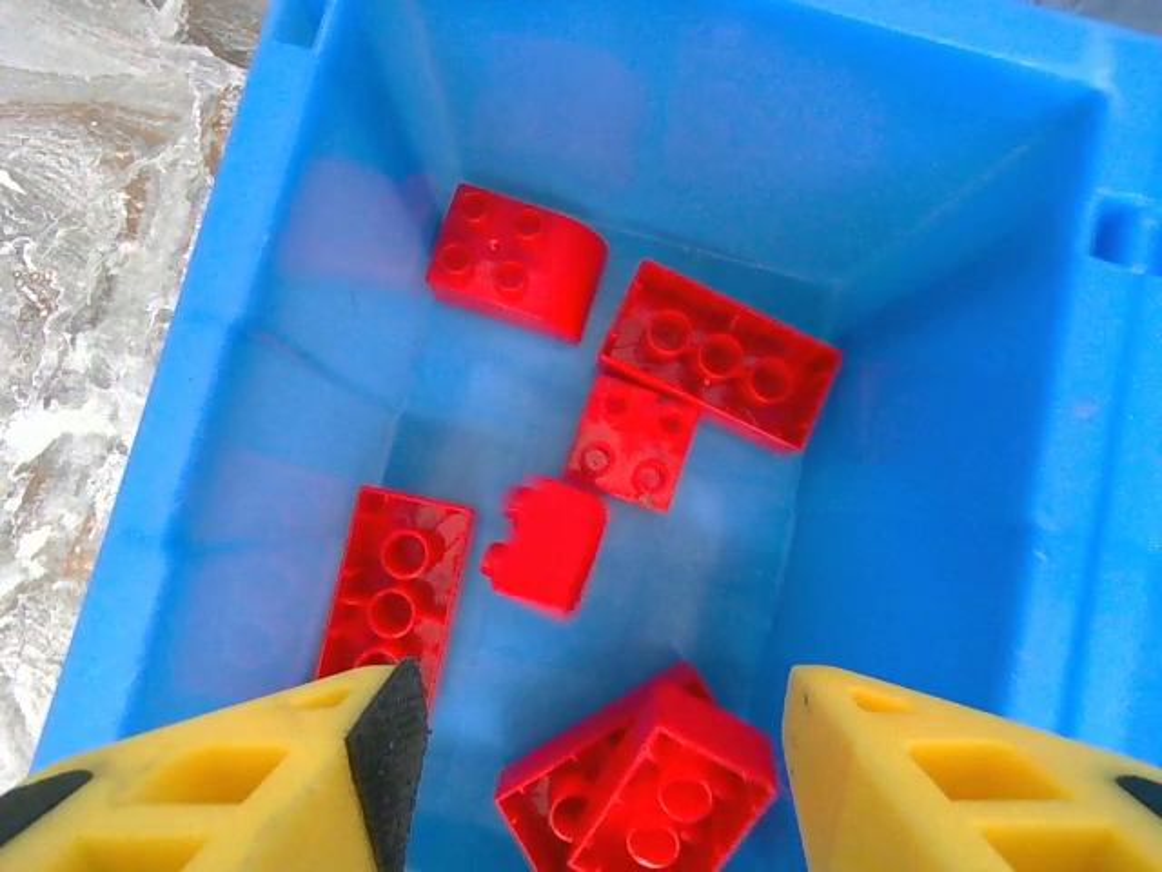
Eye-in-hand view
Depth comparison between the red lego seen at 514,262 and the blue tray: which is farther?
It's the red lego.

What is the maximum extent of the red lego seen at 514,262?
It measures roughly 48 millimeters.

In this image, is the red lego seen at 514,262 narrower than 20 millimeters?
No.

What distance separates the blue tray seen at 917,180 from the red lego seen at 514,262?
Just about 105 millimeters.

